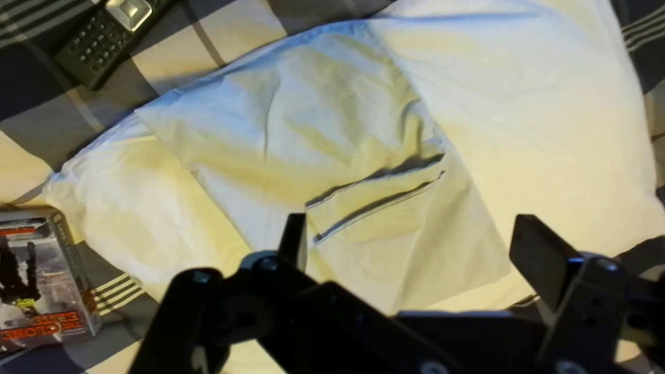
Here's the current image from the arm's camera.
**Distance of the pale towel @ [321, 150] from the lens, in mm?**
383 mm

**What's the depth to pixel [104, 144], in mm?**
391 mm

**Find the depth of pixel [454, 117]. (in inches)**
15.3 in

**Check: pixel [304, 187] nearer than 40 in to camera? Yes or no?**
Yes

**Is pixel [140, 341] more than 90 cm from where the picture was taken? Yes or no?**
No

